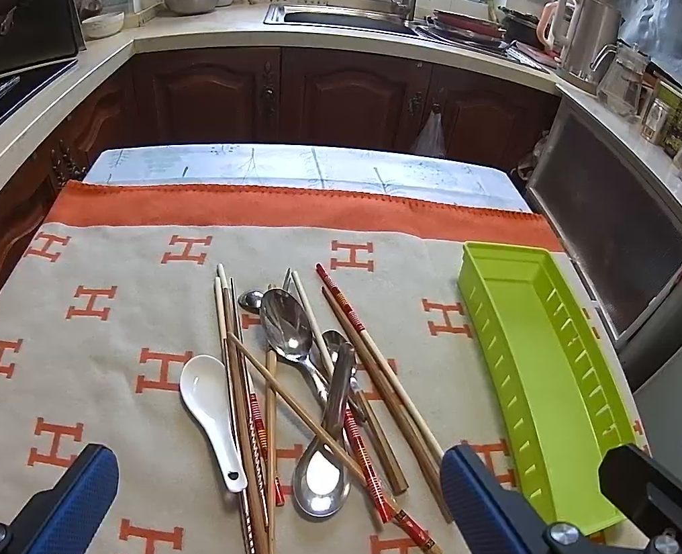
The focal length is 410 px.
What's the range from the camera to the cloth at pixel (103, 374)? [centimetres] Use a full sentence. The camera sees the cloth at pixel (103, 374) at a depth of 28.4 cm.
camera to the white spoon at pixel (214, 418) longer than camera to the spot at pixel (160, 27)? nope
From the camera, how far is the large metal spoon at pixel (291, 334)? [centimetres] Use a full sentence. The distance between the lens and the large metal spoon at pixel (291, 334) is 32.1 cm.
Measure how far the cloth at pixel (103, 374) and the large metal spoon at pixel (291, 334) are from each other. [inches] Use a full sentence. The distance separating the cloth at pixel (103, 374) and the large metal spoon at pixel (291, 334) is roughly 6.2 in.
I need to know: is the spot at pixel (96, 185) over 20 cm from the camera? yep
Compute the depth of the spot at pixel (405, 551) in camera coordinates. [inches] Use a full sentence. The camera is separated from the spot at pixel (405, 551) by 9.0 in.
